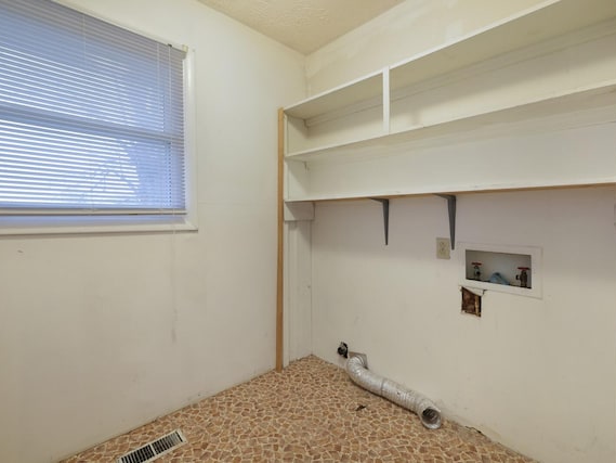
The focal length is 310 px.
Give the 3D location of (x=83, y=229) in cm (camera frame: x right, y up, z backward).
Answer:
(-112, 1, -161)

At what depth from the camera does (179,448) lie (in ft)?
5.39

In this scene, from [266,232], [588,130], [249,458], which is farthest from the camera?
[266,232]

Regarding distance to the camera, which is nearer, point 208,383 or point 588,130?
point 588,130

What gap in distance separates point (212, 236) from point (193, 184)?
35 cm

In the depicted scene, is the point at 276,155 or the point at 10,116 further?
the point at 276,155

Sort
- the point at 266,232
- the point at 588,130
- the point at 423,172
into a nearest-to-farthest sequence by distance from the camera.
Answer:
1. the point at 588,130
2. the point at 423,172
3. the point at 266,232

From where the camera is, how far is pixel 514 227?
1.54 metres

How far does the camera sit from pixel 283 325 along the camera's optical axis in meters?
2.45

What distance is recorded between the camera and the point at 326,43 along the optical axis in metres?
2.39

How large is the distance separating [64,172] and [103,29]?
757mm

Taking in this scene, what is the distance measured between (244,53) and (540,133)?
1.87m

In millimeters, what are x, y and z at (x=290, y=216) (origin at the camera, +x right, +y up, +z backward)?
(-130, 117, -2440)

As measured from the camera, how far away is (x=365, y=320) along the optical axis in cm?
226

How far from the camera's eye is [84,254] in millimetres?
1630

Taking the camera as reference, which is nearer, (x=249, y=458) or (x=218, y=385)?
(x=249, y=458)

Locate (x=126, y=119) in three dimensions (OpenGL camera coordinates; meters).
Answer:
(-0.98, 0.60, -1.73)

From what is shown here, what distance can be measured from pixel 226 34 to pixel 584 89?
1991 mm

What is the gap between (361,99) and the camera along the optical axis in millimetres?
2146

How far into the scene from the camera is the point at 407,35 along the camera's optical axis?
1.91 m

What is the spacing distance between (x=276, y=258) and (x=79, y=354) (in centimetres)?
127

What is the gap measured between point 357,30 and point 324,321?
2182 mm

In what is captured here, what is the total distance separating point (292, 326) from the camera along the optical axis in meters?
2.55
